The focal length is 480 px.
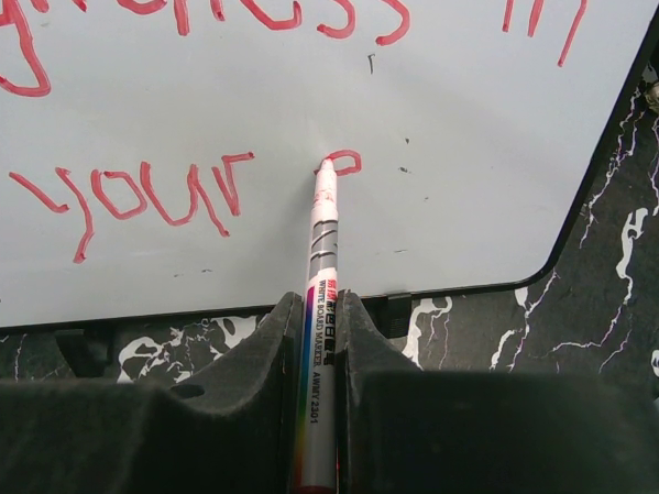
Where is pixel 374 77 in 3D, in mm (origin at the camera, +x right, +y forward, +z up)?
(16, 167, 60)

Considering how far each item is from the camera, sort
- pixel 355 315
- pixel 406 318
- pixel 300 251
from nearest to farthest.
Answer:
1. pixel 355 315
2. pixel 300 251
3. pixel 406 318

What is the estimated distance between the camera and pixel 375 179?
19.7cm

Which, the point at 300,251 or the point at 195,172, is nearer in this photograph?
the point at 195,172

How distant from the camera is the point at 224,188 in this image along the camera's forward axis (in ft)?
0.639

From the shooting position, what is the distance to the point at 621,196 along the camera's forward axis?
307 mm

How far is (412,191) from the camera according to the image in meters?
0.202

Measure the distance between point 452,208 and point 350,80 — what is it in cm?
7.6

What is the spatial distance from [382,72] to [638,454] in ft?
0.507

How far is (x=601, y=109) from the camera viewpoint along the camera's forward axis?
0.607 ft

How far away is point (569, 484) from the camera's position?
0.029m

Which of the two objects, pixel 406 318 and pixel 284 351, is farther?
pixel 406 318

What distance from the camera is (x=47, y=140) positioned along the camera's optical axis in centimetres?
17.3

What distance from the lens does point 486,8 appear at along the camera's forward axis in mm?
152

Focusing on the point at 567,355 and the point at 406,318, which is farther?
the point at 567,355

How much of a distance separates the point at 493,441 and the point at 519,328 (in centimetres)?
27.6

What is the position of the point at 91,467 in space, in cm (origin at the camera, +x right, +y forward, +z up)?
(-1.5, 3.1, -1.4)

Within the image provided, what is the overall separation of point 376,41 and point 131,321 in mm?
178

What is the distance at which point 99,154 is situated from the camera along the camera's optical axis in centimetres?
17.9

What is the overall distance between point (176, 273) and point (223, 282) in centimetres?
2.2

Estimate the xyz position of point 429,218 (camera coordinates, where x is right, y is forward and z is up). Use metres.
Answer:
(0.045, 0.213, 0.013)

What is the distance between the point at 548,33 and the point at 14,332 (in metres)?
0.270

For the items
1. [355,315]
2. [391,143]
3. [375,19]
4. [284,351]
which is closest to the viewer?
[284,351]
